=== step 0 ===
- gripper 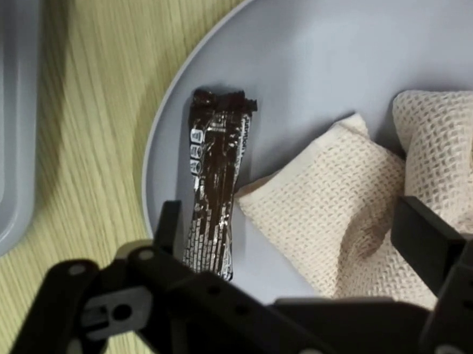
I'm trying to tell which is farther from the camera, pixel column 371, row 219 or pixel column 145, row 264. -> Pixel column 371, row 219
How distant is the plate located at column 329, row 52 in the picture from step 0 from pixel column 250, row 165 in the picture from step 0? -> 8.0 centimeters
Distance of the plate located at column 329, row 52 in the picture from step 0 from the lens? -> 22.0 centimeters
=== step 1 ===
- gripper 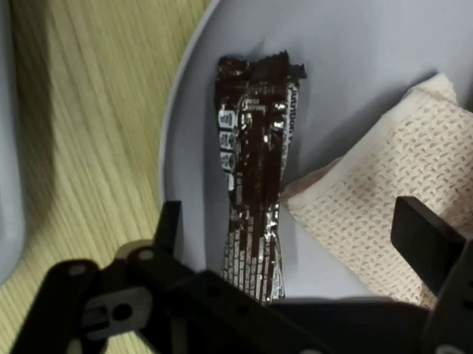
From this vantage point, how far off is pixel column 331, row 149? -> 19.0 centimeters
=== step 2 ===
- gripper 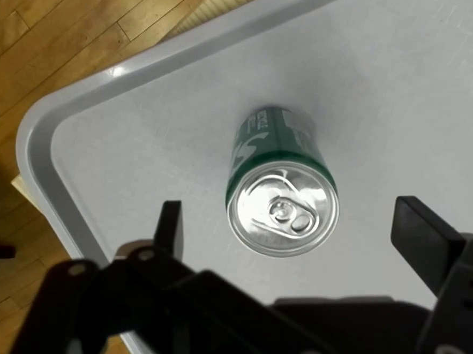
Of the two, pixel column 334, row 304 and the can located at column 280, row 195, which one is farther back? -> The can located at column 280, row 195
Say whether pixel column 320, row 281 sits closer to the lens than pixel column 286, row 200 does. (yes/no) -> No
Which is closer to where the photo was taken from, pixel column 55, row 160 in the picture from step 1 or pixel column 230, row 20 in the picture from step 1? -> Pixel column 230, row 20 in the picture from step 1
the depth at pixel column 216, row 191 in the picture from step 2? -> 30.6 centimeters
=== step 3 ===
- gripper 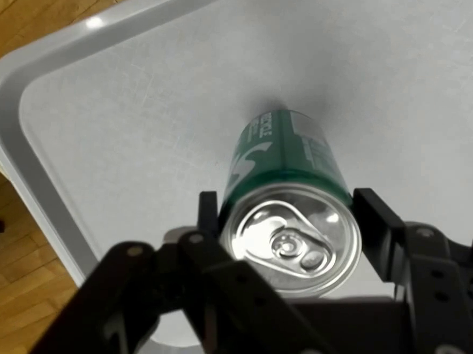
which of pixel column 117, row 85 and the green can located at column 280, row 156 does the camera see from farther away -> Pixel column 117, row 85
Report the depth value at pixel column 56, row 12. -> 92.7 centimeters
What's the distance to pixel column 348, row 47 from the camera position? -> 24.1 centimeters
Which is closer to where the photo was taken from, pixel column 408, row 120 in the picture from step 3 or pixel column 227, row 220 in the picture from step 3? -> Pixel column 227, row 220 in the picture from step 3
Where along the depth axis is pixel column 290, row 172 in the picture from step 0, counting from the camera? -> 23.5 centimeters
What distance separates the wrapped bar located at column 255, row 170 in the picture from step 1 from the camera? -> 16.0 centimeters
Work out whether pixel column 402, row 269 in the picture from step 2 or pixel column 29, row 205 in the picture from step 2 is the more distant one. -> Pixel column 29, row 205 in the picture from step 2
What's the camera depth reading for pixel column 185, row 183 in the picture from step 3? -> 28.8 centimeters
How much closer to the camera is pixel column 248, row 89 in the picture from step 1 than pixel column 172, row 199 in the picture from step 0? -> 8.7 centimeters
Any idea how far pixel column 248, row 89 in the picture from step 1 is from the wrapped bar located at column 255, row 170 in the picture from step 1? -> 3.2 centimeters
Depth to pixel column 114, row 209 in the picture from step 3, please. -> 30.2 centimeters
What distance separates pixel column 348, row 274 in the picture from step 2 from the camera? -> 32.8 centimeters
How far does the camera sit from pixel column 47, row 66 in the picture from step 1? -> 15.5 centimeters
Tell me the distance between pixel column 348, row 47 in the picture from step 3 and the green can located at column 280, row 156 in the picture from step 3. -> 11.7 centimeters
